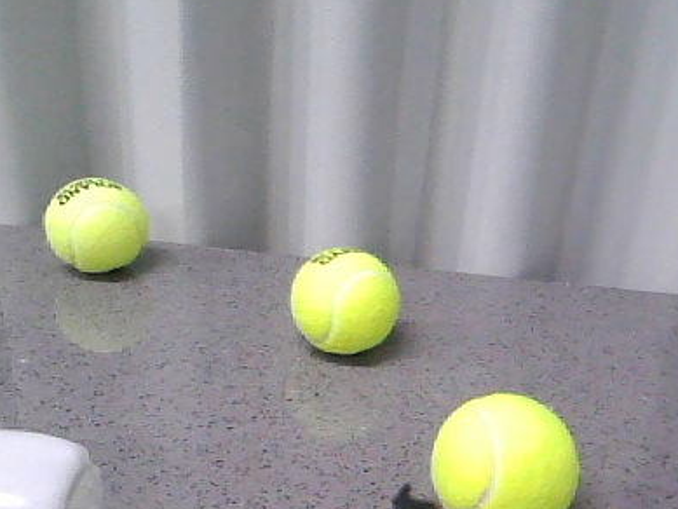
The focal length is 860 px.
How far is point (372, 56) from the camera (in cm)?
61.5
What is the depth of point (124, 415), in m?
0.466
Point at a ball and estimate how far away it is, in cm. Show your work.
Location: (504, 464)
Endpoints: (432, 482), (576, 453)
Size in pixels = sqrt((576 - 432)**2 + (482 - 453)**2) = 147 px
True size ~ 6.6 cm
Depth = focal length * true size / size in pixels = 860 * 6.6 / 147 = 38.6 cm
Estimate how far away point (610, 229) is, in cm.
68.4
